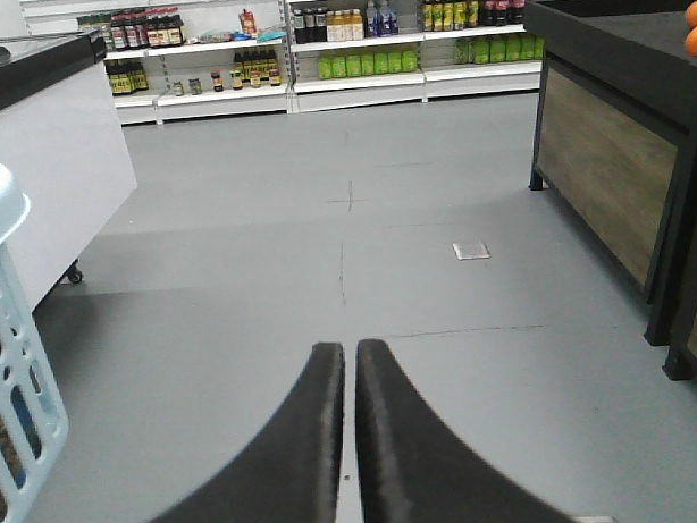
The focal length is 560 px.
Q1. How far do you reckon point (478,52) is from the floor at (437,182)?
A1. Approximately 177 centimetres.

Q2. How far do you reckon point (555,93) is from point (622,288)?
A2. Approximately 79 centimetres.

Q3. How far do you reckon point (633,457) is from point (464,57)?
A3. Approximately 337 centimetres.

